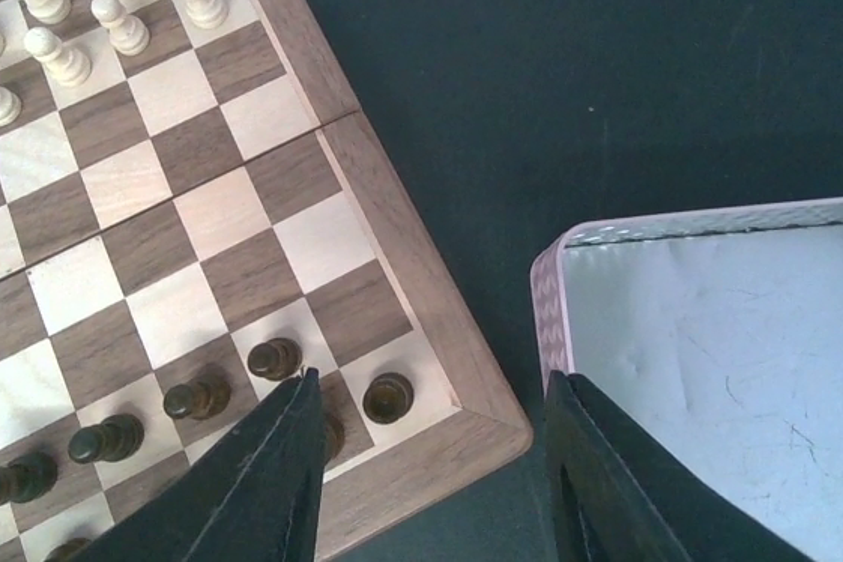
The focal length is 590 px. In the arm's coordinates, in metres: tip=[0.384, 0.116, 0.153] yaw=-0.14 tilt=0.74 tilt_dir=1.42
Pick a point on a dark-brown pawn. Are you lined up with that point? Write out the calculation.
Dark-brown pawn: at (113, 441)
Spot straight below the gripper: (427, 392)
Error right in the image ≈ -0.105 m
Error up in the image ≈ -0.016 m
Image right, in the arm's axes = (cos(yaw), sin(yaw)) = (cos(-0.14), sin(-0.14)) = (0.990, -0.140)
Image up, in the arm's axes = (-sin(yaw), cos(yaw)) = (0.140, 0.990)
Move = error right × image right + error up × image up = -0.105 × (0.990, -0.140) + (-0.016) × (0.140, 0.990) = (-0.106, -0.001) m
Goal = tip + move = (0.384, 0.116) + (-0.106, -0.001) = (0.278, 0.115) m
Distance to move = √((-0.106)² + (-0.001)²) = 0.106 m
Lined up (within 0.02 m)? 0.106 ≥ 0.02, so no
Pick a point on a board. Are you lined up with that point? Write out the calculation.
Board: at (197, 205)
Spot straight below the gripper: (427, 392)
Error right in the image ≈ -0.091 m
Error up in the image ≈ 0.069 m
Image right, in the arm's axes = (cos(yaw), sin(yaw)) = (cos(-0.14), sin(-0.14)) = (0.990, -0.140)
Image up, in the arm's axes = (-sin(yaw), cos(yaw)) = (0.140, 0.990)
Move = error right × image right + error up × image up = -0.091 × (0.990, -0.140) + 0.069 × (0.140, 0.990) = (-0.080, 0.081) m
Goal = tip + move = (0.384, 0.116) + (-0.080, 0.081) = (0.304, 0.197) m
Distance to move = √((-0.080)² + 0.081²) = 0.114 m
Lined up (within 0.02 m)? 0.114 ≥ 0.02, so no
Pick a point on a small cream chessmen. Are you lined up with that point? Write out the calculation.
Small cream chessmen: at (50, 5)
Spot straight below the gripper: (427, 392)
Error right in the image ≈ -0.160 m
Error up in the image ≈ 0.154 m
Image right, in the arm's axes = (cos(yaw), sin(yaw)) = (cos(-0.14), sin(-0.14)) = (0.990, -0.140)
Image up, in the arm's axes = (-sin(yaw), cos(yaw)) = (0.140, 0.990)
Move = error right × image right + error up × image up = -0.160 × (0.990, -0.140) + 0.154 × (0.140, 0.990) = (-0.137, 0.175) m
Goal = tip + move = (0.384, 0.116) + (-0.137, 0.175) = (0.247, 0.291) m
Distance to move = √((-0.137)² + 0.175²) = 0.222 m
Lined up (within 0.02 m)? 0.222 ≥ 0.02, so no
